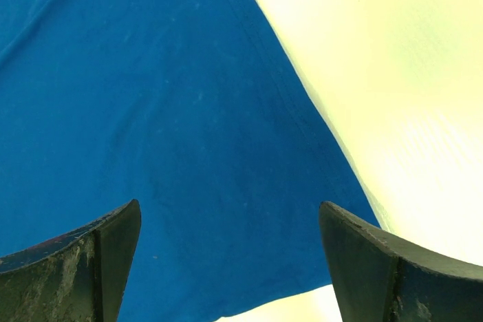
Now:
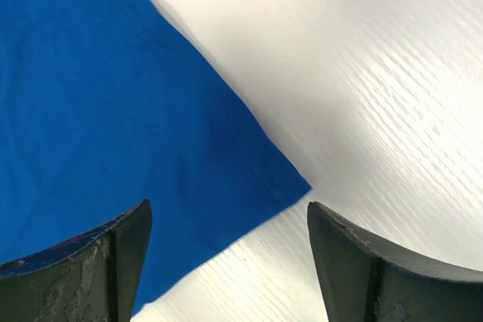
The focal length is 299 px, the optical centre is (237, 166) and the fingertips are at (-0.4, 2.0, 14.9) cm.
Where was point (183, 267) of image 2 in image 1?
[268, 295]
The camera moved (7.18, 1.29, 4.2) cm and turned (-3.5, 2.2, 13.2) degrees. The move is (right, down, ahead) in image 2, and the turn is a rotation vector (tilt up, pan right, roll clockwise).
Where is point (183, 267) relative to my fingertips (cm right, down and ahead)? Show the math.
Same point in image 1: (268, 295)
Lens distortion: small
With the camera's turn undone = (268, 295) rotated by (3.5, -2.2, -13.2) degrees = (282, 265)
Parallax in x = 282 - 183 = 99 px
Pixels from centre = 282 - 237 = 45 px
Depth = (focal length * move right - pixels from centre * move ahead) / parallax = (299 * 7.18 - 45 * 4.2) / 99 = (2146.82 - 189) / 99 = 1957.82 / 99 = 19.8 cm
Right of the camera = (x - centre x) * depth / focal length = (183 - 237) * 19.8 / 299 = -3.6 cm
Down from the camera = (y - centre y) * depth / focal length = (267 - 166) * 19.8 / 299 = 6.7 cm
Offset = (right, down, depth) - fingertips = (-3.6, 6.7, 19.8) - (-0.4, 2.0, 14.9) = (-3.2, 4.7, 4.9) cm
Between the fingers? no
